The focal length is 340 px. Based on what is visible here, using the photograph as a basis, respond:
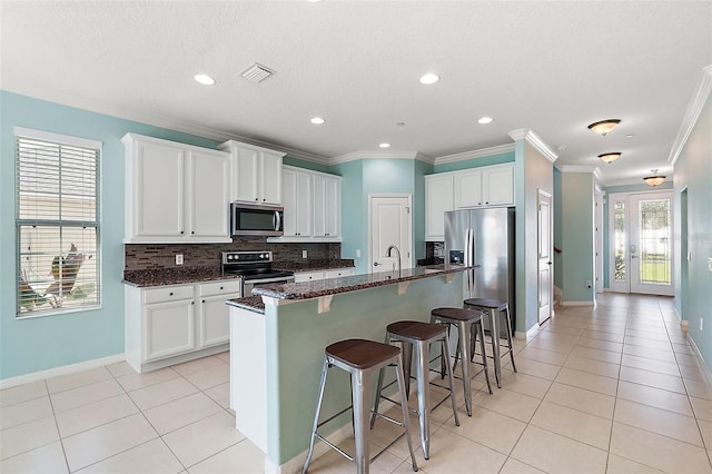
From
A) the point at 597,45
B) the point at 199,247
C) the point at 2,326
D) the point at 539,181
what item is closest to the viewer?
the point at 597,45

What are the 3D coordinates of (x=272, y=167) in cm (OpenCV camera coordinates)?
(-112, -93, 448)

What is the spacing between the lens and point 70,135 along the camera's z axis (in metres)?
3.25

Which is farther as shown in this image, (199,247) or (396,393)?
(199,247)

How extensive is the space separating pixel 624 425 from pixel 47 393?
176 inches

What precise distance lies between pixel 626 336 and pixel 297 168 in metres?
4.99

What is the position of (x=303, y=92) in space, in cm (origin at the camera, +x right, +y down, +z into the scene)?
(-49, -133, 310)

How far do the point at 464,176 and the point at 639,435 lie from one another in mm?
3632

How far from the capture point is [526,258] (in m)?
4.39

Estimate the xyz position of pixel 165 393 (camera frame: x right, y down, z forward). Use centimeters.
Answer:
(-161, 132, 284)

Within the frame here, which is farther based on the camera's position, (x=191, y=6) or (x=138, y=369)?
(x=138, y=369)

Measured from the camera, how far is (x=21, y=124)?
300 centimetres

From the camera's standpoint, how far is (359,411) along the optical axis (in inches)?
65.9

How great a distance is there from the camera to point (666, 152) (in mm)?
5281

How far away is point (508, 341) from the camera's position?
3.24m

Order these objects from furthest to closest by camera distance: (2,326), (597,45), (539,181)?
1. (539,181)
2. (2,326)
3. (597,45)

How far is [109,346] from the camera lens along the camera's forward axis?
3467 mm

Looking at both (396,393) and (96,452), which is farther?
(396,393)

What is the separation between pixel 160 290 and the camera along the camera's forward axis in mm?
3309

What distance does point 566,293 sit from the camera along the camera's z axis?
6445 mm

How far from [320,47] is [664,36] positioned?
7.47ft

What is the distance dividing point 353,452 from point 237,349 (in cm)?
96

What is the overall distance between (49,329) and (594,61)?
5160mm
